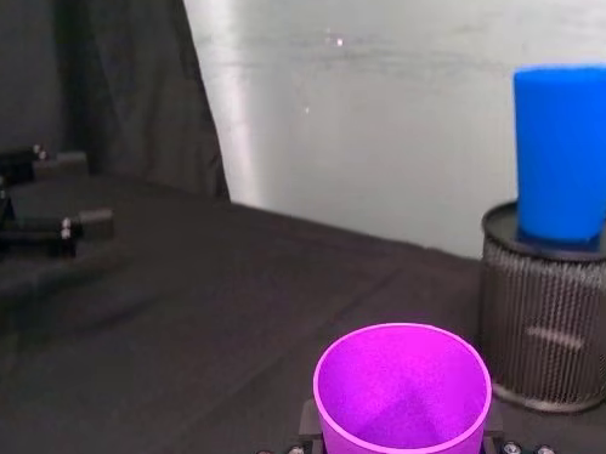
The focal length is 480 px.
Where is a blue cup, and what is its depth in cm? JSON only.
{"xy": [576, 112], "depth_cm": 21.2}
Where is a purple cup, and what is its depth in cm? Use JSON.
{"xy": [400, 390], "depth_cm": 16.0}
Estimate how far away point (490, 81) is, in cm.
65.0
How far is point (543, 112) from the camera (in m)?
0.220
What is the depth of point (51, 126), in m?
0.724
